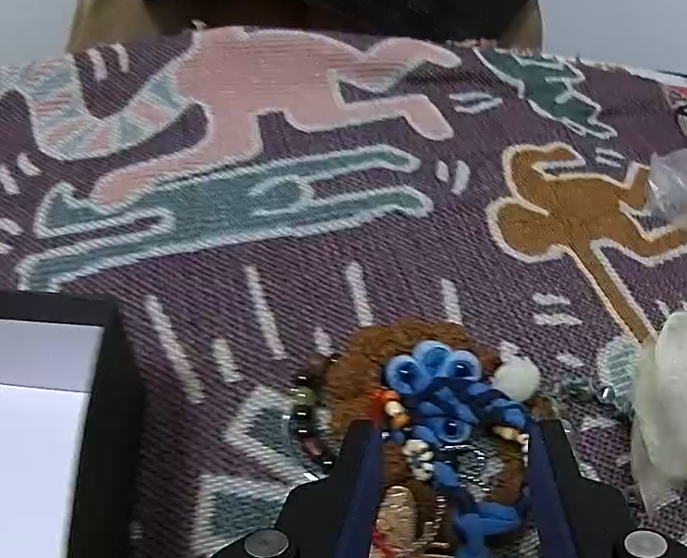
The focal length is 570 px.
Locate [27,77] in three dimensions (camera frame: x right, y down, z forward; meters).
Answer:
(-0.228, -0.138, 0.338)

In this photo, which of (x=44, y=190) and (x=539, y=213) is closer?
(x=44, y=190)

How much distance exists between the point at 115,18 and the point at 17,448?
1.443 ft

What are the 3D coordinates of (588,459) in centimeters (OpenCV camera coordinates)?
(10.0, 7.6, 21.3)

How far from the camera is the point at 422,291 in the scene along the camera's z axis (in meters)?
0.269

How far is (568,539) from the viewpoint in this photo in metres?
0.074

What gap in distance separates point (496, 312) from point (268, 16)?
0.432 meters

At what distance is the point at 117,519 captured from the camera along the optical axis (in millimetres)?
163

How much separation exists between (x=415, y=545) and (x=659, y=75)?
565 millimetres

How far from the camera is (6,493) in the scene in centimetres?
17.6

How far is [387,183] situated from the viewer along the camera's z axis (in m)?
0.321

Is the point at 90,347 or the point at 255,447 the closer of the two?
the point at 90,347

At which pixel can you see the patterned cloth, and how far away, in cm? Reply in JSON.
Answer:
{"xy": [261, 219], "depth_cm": 29.0}

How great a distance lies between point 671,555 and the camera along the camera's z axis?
2.45 inches

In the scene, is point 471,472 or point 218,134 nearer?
point 471,472

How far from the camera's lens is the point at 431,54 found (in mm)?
414

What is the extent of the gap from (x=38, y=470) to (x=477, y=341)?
0.195 meters

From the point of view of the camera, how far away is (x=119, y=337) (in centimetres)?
17.6
